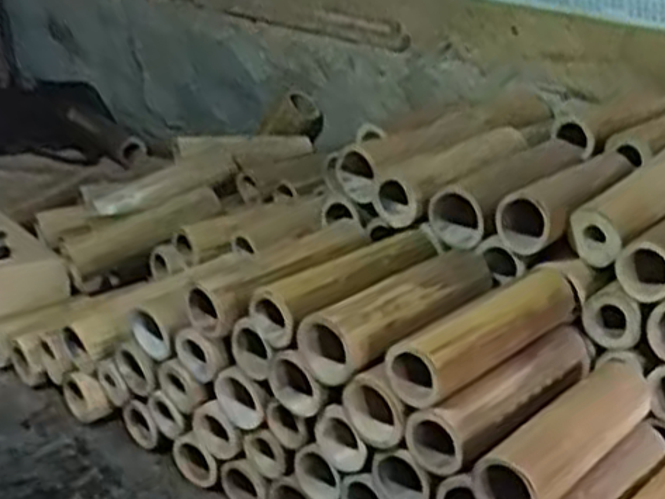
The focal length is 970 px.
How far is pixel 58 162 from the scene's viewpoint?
1.642m

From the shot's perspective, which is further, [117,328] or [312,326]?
[117,328]

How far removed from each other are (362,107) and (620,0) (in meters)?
0.453

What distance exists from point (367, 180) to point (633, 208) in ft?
0.841

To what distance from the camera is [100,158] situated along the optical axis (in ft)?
5.449

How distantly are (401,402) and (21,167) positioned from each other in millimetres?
1104

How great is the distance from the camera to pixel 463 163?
906 mm

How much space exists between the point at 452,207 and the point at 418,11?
0.581 metres

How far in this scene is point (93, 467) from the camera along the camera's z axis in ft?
3.086

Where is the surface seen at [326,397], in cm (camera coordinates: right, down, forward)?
(-0.4, 11.6, 75.7)

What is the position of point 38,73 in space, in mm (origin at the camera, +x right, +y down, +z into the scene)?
(-511, -306, 1851)

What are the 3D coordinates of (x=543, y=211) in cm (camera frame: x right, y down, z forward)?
(17.4, -3.1, 78.4)

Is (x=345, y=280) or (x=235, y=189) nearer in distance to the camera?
(x=345, y=280)

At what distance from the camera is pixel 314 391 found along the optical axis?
0.767m

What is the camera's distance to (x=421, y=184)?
34.73 inches

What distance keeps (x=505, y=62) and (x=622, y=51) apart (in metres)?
0.194

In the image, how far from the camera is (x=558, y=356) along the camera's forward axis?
0.765 metres

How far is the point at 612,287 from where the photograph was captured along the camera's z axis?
0.780 meters

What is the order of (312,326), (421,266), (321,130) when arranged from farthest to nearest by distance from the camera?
1. (321,130)
2. (421,266)
3. (312,326)

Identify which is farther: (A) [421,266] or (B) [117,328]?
(B) [117,328]

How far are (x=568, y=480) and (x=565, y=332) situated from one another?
162mm

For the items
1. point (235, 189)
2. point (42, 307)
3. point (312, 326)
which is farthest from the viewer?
point (235, 189)

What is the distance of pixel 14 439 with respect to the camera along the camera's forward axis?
0.982 metres
